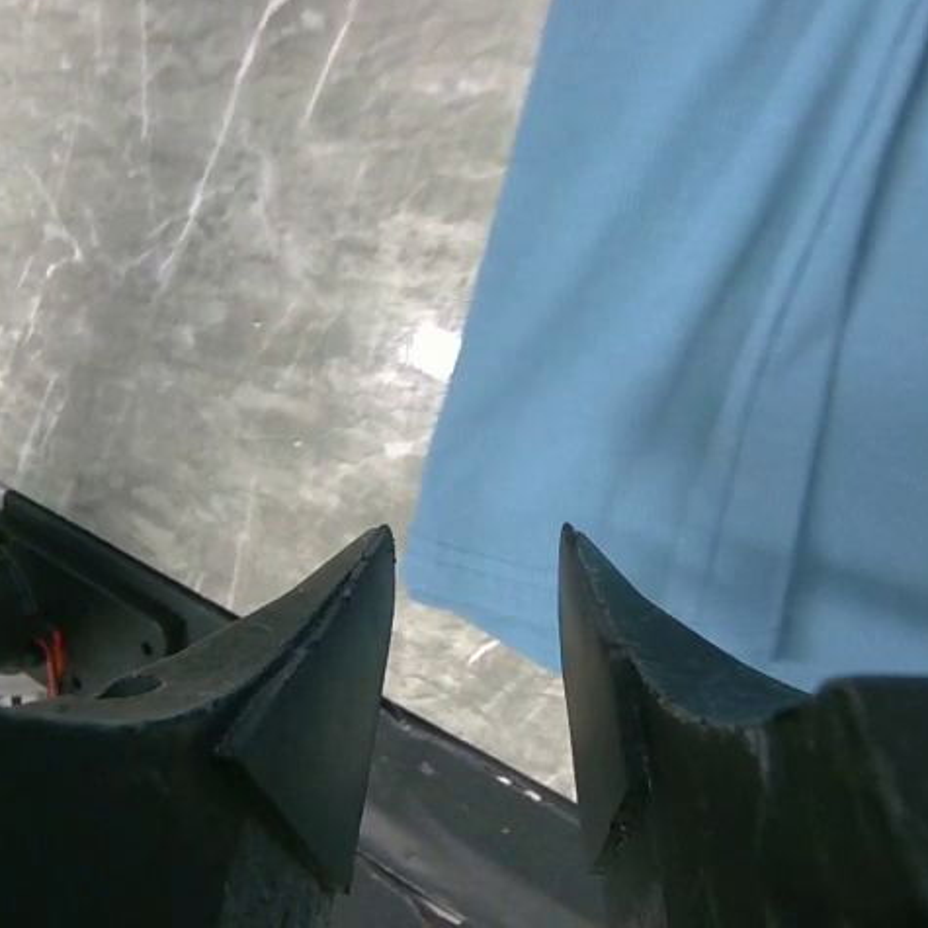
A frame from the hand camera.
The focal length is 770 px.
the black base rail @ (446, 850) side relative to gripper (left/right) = left
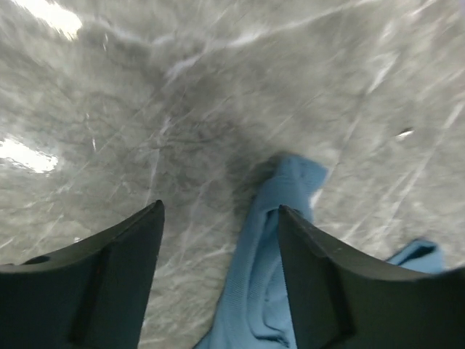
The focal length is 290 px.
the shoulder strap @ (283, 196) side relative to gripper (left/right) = right
